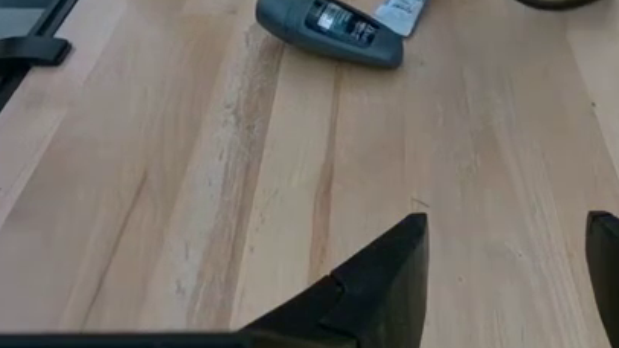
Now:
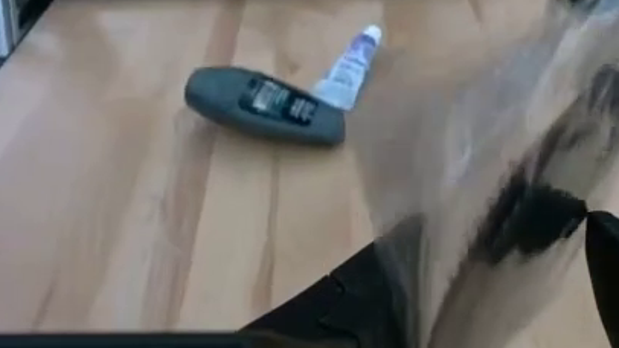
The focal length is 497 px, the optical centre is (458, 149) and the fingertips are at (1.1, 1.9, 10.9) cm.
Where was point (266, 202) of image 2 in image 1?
[327, 117]
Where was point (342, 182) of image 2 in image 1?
[398, 104]
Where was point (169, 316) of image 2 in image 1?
[243, 207]
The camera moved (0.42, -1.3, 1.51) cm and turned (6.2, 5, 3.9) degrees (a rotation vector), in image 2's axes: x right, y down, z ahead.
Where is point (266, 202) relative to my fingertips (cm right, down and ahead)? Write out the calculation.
Same point in image 1: (327, 117)
Lens distortion: small
Corrected for the turn = (327, 117) rotated by (-6.2, -5, -3.9) degrees = (279, 181)
Disparity in y = 181 − 202 = -21 px
Pixels from centre = 181 − 149 = 32 px
Depth = (focal length × move down − pixels from centre × move ahead) ÷ disparity = (497 × (-1.3) − 32 × 1.51) ÷ (-21) = (-646.1 − 48.32) ÷ (-21) = -694.42 ÷ (-21) = 33.1 cm
Right of the camera ≈ -12.9 cm
Down from the camera ≈ 3.5 cm
From the fingertips = (right, down, depth) − fingertips = (-12.9, 3.5, 33.1) − (1.1, 1.9, 10.9) = (-14.0, 1.6, 22.2) cm
Between the fingers? no
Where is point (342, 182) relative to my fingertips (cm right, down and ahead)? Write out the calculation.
Same point in image 1: (398, 104)
Lens distortion: small
Corrected for the turn = (398, 104) rotated by (-6.2, -5, -3.9) degrees = (353, 163)
Disparity in y = 163 − 182 = -19 px
Pixels from centre = 163 − 149 = 14 px
Depth = (focal length × move down − pixels from centre × move ahead) ÷ disparity = (497 × (-1.3) − 14 × 1.51) ÷ (-19) = (-646.1 − 21.14) ÷ (-19) = -667.24 ÷ (-19) = 35.1 cm
Right of the camera = (x − centre x) × depth ÷ focal length = (342 − 458) × 35.1 ÷ 497 = -8.2 cm
Down from the camera = (y − centre y) × depth ÷ focal length = (182 − 149) × 35.1 ÷ 497 = 2.3 cm
From the fingertips = (right, down, depth) − fingertips = (-8.2, 2.3, 35.1) − (1.1, 1.9, 10.9) = (-9.3, 0.4, 24.2) cm
Between the fingers? no
